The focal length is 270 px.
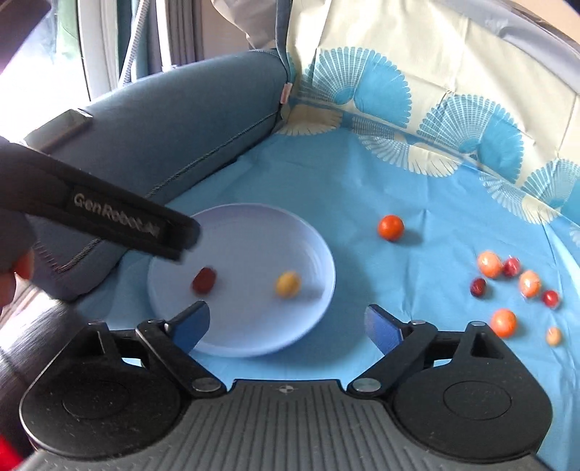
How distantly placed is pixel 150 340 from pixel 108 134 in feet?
0.964

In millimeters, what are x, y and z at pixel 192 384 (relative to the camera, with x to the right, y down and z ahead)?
(-23, 34, 57)

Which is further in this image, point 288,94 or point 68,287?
point 288,94

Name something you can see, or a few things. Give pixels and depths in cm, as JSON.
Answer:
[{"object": "orange fruit", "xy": [390, 227], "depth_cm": 35.2}, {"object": "dark red date", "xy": [204, 280], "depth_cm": 27.0}, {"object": "pale lilac plate", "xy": [254, 232], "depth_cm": 33.4}, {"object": "small yellow fruit", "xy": [287, 284], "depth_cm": 27.4}, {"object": "grey-blue sofa armrest", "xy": [181, 120], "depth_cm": 34.5}]

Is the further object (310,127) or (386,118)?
(310,127)

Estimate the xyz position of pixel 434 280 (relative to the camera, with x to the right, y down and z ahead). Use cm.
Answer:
(18.9, 4.8, 31.2)

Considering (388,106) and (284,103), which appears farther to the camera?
(284,103)

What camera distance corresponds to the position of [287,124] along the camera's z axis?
59.2 centimetres

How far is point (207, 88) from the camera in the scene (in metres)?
0.383

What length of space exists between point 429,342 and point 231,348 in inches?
7.43

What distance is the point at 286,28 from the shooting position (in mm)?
505

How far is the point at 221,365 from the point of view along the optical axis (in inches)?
8.97

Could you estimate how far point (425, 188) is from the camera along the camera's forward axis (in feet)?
1.466

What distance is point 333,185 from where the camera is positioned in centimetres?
43.2

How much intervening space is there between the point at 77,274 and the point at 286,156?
0.394 meters

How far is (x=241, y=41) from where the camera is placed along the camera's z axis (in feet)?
2.436

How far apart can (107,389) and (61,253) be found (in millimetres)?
256

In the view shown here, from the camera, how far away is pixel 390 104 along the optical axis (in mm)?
509
